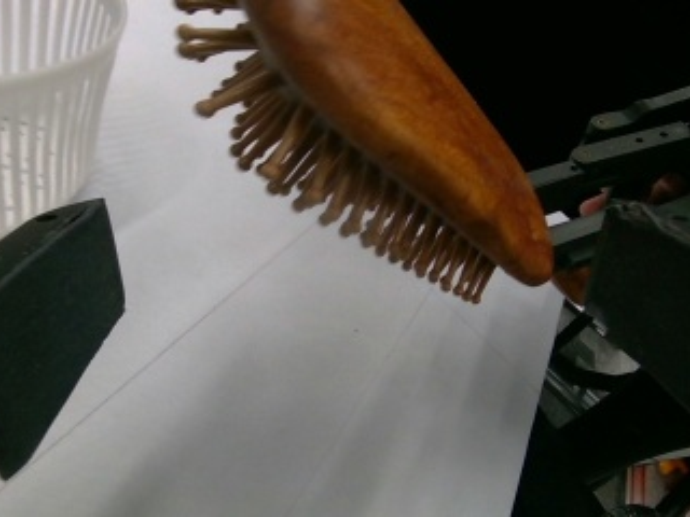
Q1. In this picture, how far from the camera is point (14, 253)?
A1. 6.3cm

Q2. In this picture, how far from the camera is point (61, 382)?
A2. 6.9cm

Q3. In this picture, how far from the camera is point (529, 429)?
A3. 31.8cm

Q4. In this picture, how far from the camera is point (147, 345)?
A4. 21.6cm

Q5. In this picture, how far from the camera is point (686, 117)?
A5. 20.8cm

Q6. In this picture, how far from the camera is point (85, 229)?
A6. 7.4cm

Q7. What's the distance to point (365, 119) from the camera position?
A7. 8.9cm

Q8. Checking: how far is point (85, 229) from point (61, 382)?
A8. 2.4cm

